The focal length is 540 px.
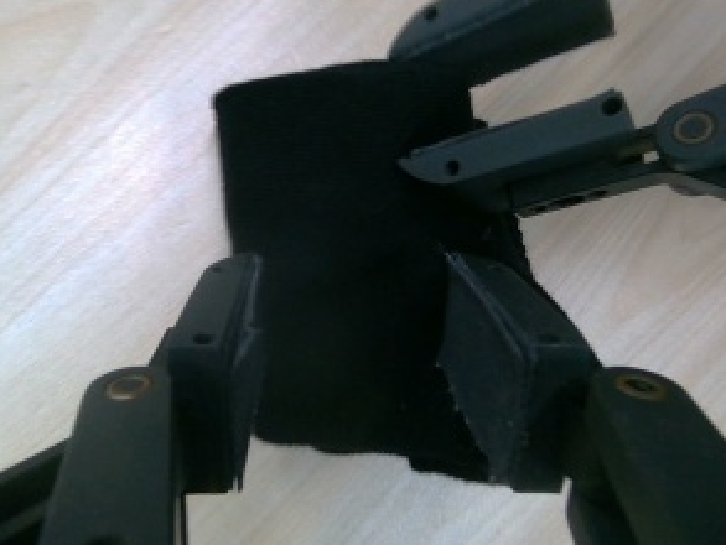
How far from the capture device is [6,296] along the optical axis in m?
0.124

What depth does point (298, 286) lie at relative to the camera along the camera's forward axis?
105mm

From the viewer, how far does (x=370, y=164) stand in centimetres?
10.4

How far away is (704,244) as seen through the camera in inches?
7.38

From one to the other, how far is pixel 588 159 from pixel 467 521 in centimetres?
11.2

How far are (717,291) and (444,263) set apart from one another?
131mm

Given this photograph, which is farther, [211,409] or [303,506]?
[303,506]

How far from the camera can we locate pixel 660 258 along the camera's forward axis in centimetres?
18.2

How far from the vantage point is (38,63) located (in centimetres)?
12.7

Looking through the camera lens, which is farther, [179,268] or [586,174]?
[179,268]

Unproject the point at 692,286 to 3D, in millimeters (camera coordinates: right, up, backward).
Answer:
(105, -4, -186)

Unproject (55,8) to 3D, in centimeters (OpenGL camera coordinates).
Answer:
(-7.9, 6.8, -12.9)

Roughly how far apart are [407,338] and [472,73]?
55 mm

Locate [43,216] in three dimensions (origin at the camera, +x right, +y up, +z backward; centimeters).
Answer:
(-8.1, 1.4, -12.7)

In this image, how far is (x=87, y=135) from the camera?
0.429 feet

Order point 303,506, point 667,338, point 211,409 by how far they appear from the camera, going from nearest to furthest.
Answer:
point 211,409
point 303,506
point 667,338

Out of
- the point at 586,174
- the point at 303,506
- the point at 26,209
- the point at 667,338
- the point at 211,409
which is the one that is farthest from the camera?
the point at 667,338

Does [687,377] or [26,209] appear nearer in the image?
[26,209]

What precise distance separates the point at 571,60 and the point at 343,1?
75mm

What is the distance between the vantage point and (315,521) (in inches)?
5.81

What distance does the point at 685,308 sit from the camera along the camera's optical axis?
18.5 centimetres

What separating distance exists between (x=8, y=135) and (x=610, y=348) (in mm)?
182

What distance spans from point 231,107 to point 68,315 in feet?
0.224
